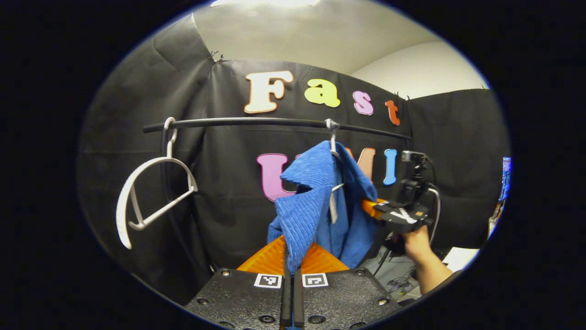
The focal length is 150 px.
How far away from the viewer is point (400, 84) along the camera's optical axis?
109.0 cm

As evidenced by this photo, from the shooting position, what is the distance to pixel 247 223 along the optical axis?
0.646 metres

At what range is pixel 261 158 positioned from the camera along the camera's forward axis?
0.686 m

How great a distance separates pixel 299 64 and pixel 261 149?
67.6cm

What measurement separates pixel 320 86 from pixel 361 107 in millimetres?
316

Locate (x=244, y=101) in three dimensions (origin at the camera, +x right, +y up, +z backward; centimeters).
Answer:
(-24.2, 37.8, -64.5)

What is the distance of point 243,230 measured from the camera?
2.079 feet

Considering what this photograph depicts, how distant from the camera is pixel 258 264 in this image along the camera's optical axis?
79mm

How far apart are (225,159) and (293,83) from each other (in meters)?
0.587

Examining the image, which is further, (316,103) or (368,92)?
(368,92)

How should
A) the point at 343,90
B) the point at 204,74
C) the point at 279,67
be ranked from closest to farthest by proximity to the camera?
the point at 204,74 → the point at 279,67 → the point at 343,90

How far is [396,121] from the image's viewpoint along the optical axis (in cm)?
92.0

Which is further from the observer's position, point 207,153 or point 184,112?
point 207,153

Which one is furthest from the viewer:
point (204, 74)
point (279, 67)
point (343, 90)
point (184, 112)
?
point (343, 90)

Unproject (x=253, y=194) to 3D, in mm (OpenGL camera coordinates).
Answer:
(-184, -147, -669)

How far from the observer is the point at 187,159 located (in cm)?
47.3

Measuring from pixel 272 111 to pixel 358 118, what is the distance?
0.528 metres

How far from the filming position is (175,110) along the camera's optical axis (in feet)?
1.193

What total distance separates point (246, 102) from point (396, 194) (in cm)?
117.9

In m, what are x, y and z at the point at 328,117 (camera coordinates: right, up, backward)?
(0.194, 0.307, -0.745)

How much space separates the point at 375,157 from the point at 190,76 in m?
1.125

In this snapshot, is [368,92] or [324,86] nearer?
[324,86]

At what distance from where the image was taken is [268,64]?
67.0 cm
